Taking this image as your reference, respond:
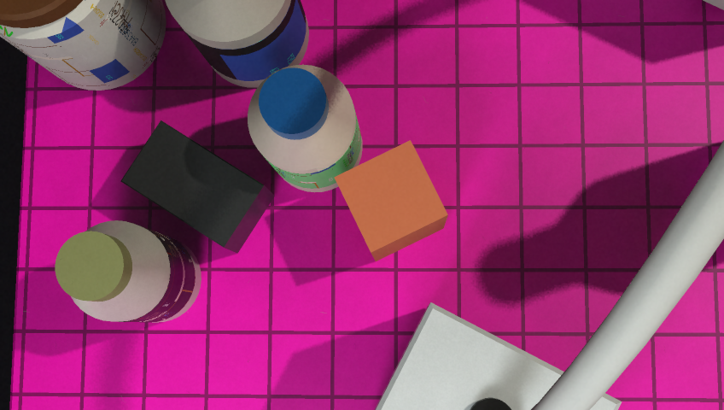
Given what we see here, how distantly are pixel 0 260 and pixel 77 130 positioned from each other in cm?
69.2

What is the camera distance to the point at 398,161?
1.509ft

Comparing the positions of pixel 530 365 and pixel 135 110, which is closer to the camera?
pixel 530 365

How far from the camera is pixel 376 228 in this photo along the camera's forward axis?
1.497 feet

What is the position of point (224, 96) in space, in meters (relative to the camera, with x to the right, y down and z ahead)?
(-0.077, -0.061, 0.534)

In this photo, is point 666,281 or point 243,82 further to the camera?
point 243,82

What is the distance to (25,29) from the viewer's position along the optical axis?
0.43 metres

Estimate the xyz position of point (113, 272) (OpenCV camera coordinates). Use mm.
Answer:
(-107, 29, 409)

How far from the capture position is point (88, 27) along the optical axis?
44.7cm

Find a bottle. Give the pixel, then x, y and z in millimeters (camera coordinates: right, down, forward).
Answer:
[306, 126], at (-25, -34, 419)

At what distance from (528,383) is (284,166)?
0.491ft

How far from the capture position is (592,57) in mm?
526

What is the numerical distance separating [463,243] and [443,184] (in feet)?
0.11

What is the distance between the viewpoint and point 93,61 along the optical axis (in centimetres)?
48.4

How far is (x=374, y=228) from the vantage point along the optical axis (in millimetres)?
456

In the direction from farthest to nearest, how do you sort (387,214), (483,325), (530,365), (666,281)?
(483,325)
(387,214)
(530,365)
(666,281)

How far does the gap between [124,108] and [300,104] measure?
158mm

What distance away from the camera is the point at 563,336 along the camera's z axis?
50.8 cm
